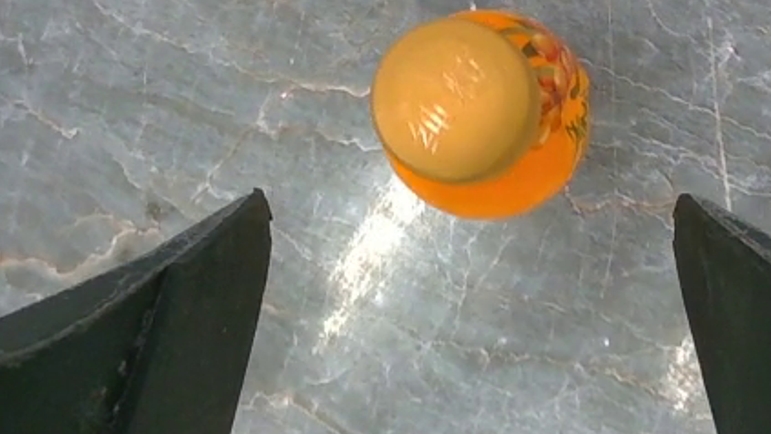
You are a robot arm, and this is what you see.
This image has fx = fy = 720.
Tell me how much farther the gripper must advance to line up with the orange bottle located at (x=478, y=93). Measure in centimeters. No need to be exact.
Roughly 3 cm ahead of the tips.
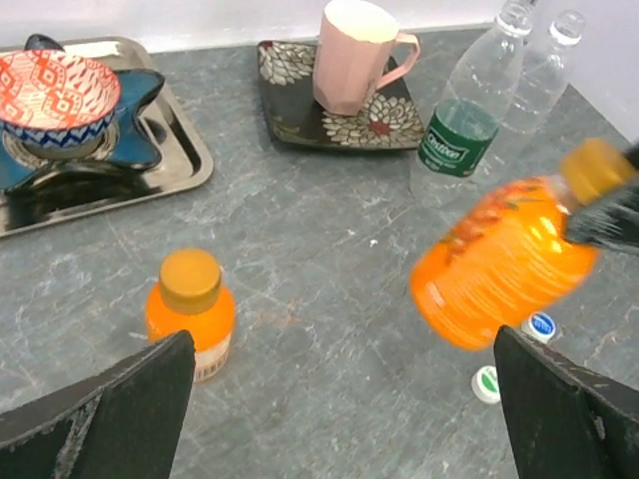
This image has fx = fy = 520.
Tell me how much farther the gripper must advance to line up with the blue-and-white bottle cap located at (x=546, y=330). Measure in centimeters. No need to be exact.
Roughly 21 cm ahead of the tips.
